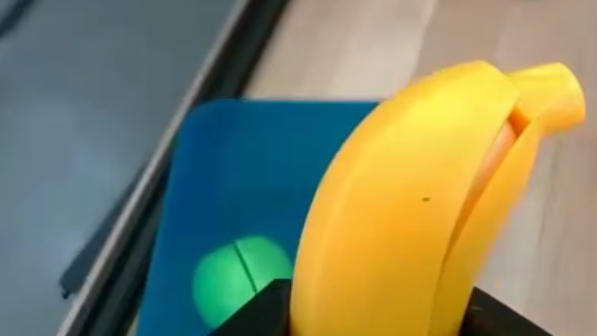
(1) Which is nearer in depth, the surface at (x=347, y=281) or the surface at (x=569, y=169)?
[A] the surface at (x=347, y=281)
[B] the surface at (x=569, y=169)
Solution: A
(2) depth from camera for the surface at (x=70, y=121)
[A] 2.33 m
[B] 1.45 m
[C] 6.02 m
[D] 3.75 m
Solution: B
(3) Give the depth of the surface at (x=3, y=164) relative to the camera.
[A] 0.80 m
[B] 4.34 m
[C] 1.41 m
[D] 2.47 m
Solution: C
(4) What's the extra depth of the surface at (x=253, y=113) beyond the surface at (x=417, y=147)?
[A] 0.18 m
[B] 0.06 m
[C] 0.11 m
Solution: A
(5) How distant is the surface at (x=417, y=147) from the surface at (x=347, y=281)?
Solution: 0.02 m
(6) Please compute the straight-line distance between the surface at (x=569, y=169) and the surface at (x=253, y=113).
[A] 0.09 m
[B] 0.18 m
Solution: B
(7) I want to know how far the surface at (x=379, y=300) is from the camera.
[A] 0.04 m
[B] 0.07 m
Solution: B
